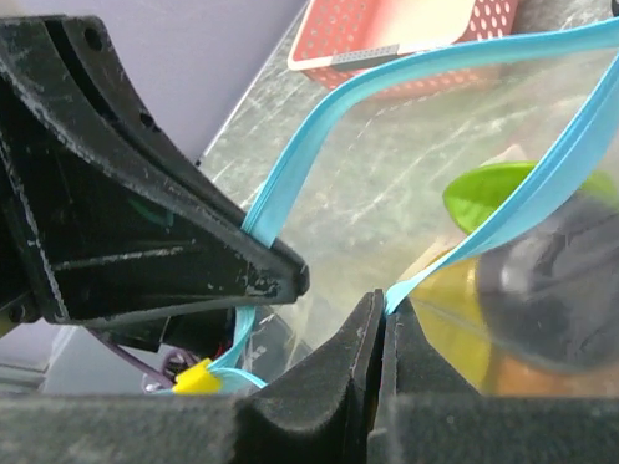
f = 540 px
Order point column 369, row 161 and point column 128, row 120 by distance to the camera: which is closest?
Point column 128, row 120
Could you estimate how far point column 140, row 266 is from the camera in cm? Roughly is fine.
Roughly 20 centimetres
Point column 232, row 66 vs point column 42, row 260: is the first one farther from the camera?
Yes
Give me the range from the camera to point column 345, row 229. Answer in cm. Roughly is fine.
Roughly 54 centimetres
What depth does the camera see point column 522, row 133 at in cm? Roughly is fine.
Roughly 44 centimetres
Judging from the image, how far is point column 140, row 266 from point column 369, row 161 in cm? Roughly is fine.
Roughly 38 centimetres
